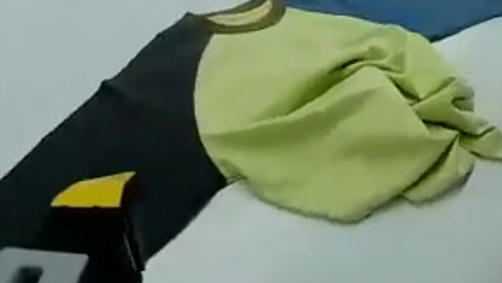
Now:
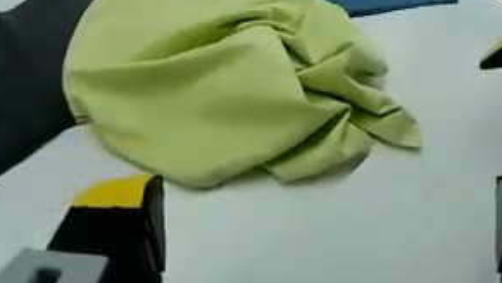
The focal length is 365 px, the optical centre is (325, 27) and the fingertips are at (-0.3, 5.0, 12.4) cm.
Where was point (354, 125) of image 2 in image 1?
[461, 147]
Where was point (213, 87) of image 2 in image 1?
[344, 133]
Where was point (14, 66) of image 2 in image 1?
[142, 136]
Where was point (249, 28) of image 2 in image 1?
[358, 71]
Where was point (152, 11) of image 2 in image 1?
[261, 62]
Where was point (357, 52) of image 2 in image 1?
[458, 84]
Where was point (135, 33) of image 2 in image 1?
[254, 88]
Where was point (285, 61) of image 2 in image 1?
[402, 100]
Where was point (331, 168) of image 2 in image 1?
[450, 186]
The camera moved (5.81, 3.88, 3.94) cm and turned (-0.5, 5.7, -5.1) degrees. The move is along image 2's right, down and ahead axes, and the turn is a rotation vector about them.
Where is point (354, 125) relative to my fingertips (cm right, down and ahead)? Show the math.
Same point in image 1: (461, 147)
Lens distortion: too large to triangulate
Depth: about 25.4 cm
Right of the camera = (x - centre x) * depth / focal length = (354 - 325) * 25.4 / 365 = 2.0 cm
Down from the camera = (y - centre y) * depth / focal length = (125 - 27) * 25.4 / 365 = 6.8 cm
Offset = (right, down, depth) - fingertips = (2.0, 6.8, 25.4) - (-0.3, 5.0, 12.4) = (2.3, 1.8, 13.0) cm
Between the fingers? no
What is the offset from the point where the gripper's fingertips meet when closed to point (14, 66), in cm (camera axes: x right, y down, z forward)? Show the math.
Same point in image 1: (142, 136)
Lens distortion: too large to triangulate
Depth: about 19.2 cm
Right of the camera: about -22.6 cm
Down from the camera: about 2.8 cm
Offset = (right, down, depth) - fingertips = (-22.6, 2.8, 19.2) - (-0.3, 5.0, 12.4) = (-22.3, -2.2, 6.8) cm
Between the fingers? no
